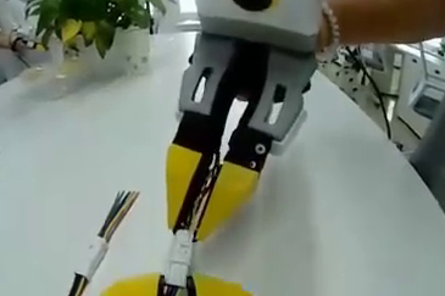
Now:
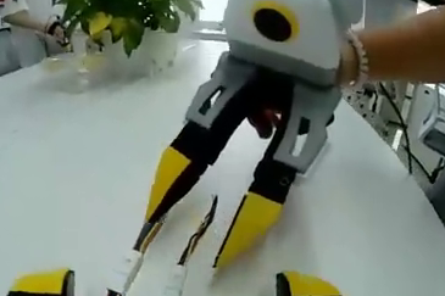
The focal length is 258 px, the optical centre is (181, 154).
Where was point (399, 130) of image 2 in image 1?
[391, 101]
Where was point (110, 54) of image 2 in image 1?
[86, 57]
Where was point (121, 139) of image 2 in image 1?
[97, 137]
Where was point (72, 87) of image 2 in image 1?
[52, 93]
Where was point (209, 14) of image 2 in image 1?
[189, 5]
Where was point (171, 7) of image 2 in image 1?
[142, 4]
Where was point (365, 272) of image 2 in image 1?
[337, 243]
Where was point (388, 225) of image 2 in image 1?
[364, 194]
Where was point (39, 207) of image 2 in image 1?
[23, 207]
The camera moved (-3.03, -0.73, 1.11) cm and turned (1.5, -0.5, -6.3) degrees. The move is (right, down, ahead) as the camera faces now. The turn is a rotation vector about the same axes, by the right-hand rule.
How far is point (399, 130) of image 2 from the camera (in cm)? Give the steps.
Match in image 1: (391, 101)
Lens distortion: too large to triangulate
Depth ~ 254.1 cm
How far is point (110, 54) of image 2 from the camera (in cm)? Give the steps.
Match in image 1: (86, 57)
Lens distortion: too large to triangulate
Depth ~ 56.9 cm
